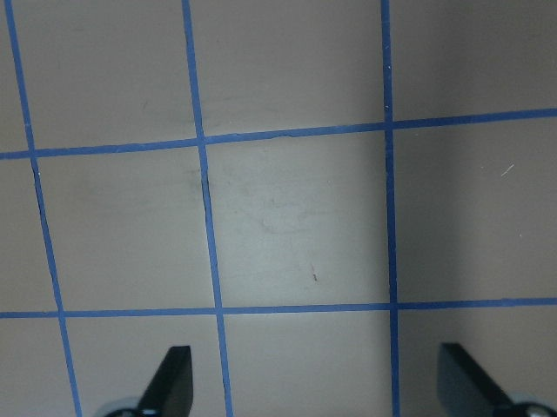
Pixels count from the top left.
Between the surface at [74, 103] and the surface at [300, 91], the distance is 303mm.
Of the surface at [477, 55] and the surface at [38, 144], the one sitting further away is the surface at [38, 144].
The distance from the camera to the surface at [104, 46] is 518mm.
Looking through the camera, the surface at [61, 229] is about 572mm away.
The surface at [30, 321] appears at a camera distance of 605mm.
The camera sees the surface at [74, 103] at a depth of 537mm.
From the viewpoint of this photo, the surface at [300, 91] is 503mm away.
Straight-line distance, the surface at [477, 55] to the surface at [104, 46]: 462mm.
